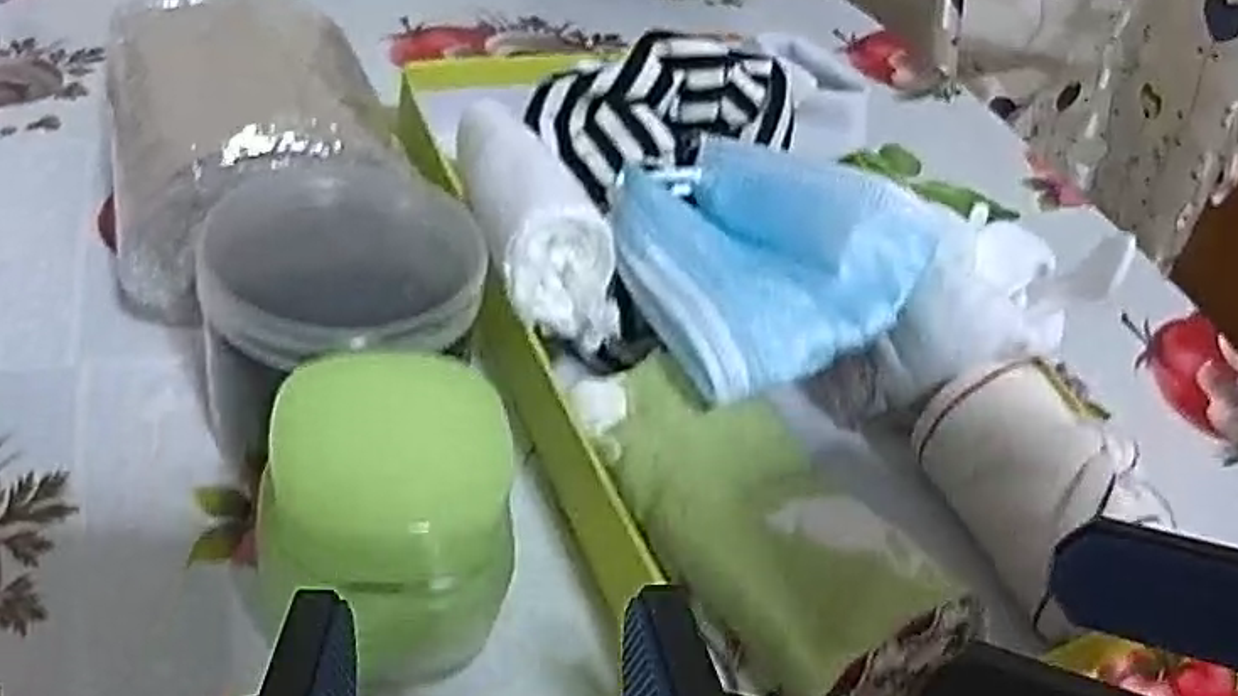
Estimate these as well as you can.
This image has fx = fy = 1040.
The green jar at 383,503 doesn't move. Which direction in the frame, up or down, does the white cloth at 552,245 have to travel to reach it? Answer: down
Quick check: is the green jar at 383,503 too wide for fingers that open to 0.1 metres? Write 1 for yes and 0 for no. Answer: 0
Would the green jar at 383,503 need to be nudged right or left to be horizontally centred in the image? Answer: right
